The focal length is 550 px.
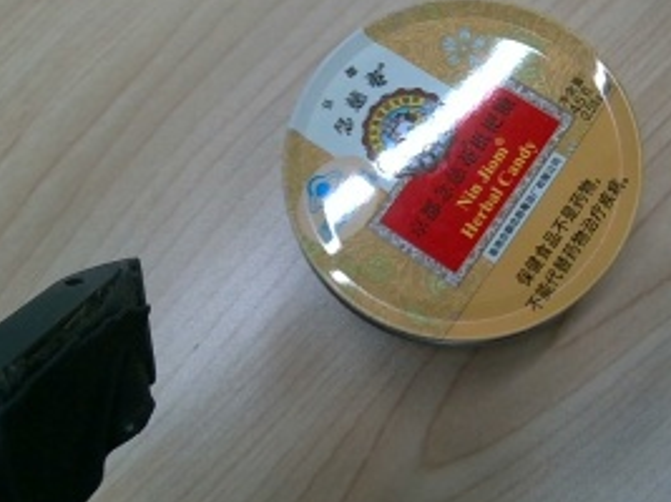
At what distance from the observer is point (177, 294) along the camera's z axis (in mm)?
134

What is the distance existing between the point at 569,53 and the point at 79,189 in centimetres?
12.0

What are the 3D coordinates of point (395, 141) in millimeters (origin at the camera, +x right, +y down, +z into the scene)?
(12, -21, 107)

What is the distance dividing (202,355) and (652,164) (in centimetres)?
11.2

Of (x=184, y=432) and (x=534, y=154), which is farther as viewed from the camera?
(x=184, y=432)

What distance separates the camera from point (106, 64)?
148 millimetres

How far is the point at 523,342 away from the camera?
11.8cm

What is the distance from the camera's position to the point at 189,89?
142 millimetres

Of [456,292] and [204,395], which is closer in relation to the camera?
[456,292]

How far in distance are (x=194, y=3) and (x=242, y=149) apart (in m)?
0.04

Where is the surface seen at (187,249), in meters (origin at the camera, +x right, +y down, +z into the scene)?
(-0.036, 0.000, 0.135)

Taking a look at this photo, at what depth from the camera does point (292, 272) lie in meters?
0.13

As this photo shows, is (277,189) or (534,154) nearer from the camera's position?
(534,154)

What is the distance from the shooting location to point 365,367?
12.3 centimetres

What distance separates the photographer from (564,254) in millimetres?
101

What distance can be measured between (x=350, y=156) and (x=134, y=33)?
0.258 ft

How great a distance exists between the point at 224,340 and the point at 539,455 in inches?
2.97

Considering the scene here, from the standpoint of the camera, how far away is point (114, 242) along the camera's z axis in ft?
0.46

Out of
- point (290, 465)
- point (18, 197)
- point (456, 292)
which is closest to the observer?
point (456, 292)

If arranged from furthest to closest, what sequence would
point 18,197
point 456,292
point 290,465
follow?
point 18,197, point 290,465, point 456,292

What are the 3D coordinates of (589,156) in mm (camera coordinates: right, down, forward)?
(49, -18, 103)

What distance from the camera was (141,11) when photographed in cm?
14.9
